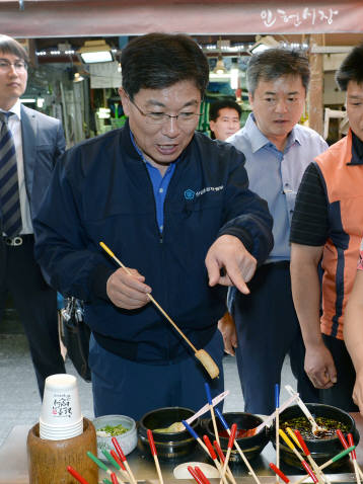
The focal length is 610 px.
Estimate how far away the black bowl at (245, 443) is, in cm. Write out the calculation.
Edges: (202, 432), (270, 432)
Physical size ≈ 15.2 cm
Size in pixels = 270 - 202 = 68 px
Depth = focal length * physical size / size in pixels = 610 * 15.2 / 68 = 136.4 cm
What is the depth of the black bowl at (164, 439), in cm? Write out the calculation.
Edges: (138, 439), (195, 439)
Physical size ≈ 12.6 cm
Size in pixels = 195 - 138 = 57 px
Depth = focal length * physical size / size in pixels = 610 * 12.6 / 57 = 134.8 cm
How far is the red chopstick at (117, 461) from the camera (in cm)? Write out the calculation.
Edges: (111, 449), (122, 469)
Physical size ≈ 4.6 cm
Size in pixels = sqrt((122 - 111)^2 + (469 - 449)^2) = 23 px
Depth = focal length * physical size / size in pixels = 610 * 4.6 / 23 = 122.0 cm
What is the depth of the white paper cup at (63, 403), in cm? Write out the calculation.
Edges: (60, 374), (60, 427)
Physical size ≈ 9.7 cm
Size in pixels = 427 - 374 = 53 px
Depth = focal length * physical size / size in pixels = 610 * 9.7 / 53 = 111.6 cm
